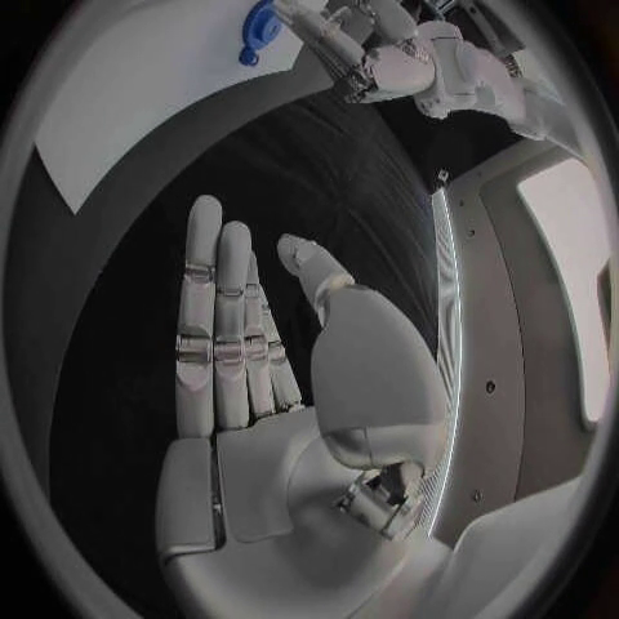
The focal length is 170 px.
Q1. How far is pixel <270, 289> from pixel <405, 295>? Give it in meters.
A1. about 0.84 meters

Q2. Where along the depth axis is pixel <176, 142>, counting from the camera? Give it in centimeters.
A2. about 14 centimeters

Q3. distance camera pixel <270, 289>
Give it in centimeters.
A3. about 58 centimeters

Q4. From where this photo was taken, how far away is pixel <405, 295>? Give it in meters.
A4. about 0.97 meters

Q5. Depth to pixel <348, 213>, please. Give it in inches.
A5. about 33 inches

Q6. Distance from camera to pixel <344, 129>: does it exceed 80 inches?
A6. no

